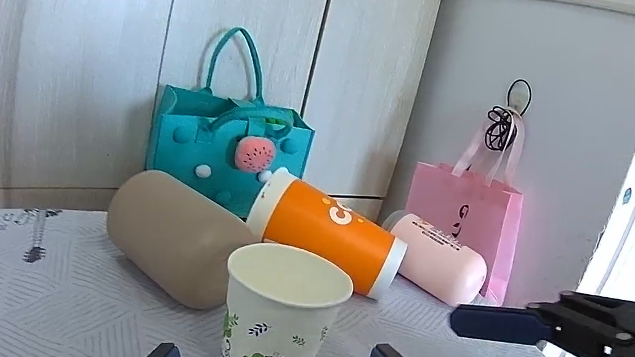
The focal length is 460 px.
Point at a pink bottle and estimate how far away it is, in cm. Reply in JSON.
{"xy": [441, 259], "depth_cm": 42.4}
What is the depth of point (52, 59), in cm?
76.2
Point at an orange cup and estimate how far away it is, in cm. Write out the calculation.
Position in the image: (329, 241)
Edge pixels: (257, 196), (395, 274)
Span in pixels = √((395 - 257)² + (274 - 196)²) = 159 px
Actual span ≈ 13.7 cm
Distance = focal length × actual span / span in pixels = 460 × 13.7 / 159 = 39.6 cm
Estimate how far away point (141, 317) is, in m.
0.309
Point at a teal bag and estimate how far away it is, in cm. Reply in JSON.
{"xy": [228, 141], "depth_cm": 80.4}
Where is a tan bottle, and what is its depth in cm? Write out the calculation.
Position in the image: (173, 237)
Edge pixels: (150, 279), (202, 195)
Span in pixels = √((202 - 150)² + (279 - 195)²) = 99 px
Actual span ≈ 7.3 cm
Distance = focal length × actual span / span in pixels = 460 × 7.3 / 99 = 33.9 cm
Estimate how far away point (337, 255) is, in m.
0.390
